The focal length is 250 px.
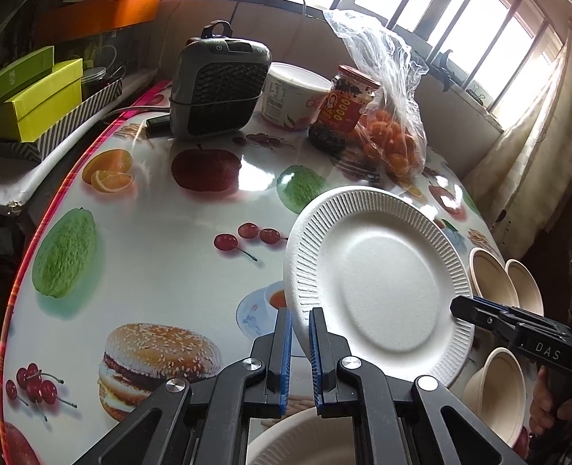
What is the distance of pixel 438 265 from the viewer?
0.616 ft

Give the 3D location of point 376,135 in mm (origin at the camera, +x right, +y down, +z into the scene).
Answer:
(150, -167, 374)

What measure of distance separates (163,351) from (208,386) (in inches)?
3.99

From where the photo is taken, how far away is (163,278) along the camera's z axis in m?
0.175

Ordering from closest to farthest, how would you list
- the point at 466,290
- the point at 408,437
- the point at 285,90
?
the point at 408,437
the point at 466,290
the point at 285,90

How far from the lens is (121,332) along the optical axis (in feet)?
0.455

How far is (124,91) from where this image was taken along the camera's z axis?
0.355 metres

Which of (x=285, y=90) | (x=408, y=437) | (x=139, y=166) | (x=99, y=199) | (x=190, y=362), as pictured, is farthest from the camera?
(x=285, y=90)

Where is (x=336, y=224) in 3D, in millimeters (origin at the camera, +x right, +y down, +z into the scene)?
(34, -6, 165)

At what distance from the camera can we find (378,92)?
1.146 feet

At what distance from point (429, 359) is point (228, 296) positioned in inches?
6.45

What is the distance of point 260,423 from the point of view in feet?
0.430

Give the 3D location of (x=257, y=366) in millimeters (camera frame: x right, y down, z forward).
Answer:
(-10, 45, 74)

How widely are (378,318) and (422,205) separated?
30.1 centimetres

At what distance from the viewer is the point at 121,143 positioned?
0.819ft

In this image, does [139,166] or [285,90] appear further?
[285,90]

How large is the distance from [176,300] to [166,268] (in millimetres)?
29

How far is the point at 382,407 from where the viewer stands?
5.1 centimetres

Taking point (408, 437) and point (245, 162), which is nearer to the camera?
point (408, 437)

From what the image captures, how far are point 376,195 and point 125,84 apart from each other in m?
0.530

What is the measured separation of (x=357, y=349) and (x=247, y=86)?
0.291 m

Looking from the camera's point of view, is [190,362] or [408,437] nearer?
[408,437]

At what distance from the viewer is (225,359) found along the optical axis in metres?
0.154
